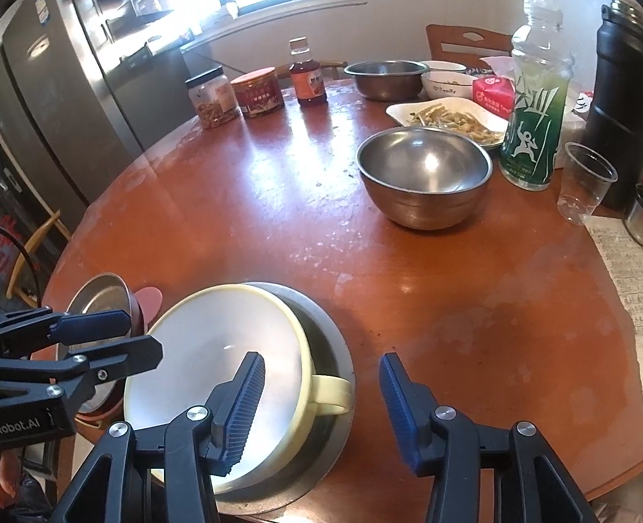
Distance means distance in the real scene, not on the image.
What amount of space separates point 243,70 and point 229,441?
1552 millimetres

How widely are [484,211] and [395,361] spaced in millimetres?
215

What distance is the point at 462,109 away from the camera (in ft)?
1.18

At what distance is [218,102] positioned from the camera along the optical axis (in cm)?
53.5

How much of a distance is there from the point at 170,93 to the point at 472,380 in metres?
1.45

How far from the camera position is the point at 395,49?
3.310 ft

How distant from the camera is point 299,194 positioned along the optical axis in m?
0.31

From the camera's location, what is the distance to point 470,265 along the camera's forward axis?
210 millimetres

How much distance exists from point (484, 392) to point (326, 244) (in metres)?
0.18

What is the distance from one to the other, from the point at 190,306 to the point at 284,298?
5.9 centimetres

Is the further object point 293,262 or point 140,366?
point 293,262

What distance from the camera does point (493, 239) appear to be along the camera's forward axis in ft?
0.73

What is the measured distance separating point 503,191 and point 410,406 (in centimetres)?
28.2

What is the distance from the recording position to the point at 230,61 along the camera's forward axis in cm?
111.5

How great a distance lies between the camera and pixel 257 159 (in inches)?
15.70

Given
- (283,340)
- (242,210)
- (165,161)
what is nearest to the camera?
(283,340)

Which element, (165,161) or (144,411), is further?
(165,161)

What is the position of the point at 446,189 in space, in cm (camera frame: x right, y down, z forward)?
(11.1, -6.6, 22.9)

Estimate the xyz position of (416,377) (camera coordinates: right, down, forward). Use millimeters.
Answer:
(62, 75, 165)

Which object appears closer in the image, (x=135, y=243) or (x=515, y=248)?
(x=515, y=248)

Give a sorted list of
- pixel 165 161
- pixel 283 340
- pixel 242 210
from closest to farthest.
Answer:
pixel 283 340 → pixel 242 210 → pixel 165 161

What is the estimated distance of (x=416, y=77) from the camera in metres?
0.41

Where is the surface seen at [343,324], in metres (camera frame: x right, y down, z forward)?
(0.016, 0.046, 0.201)
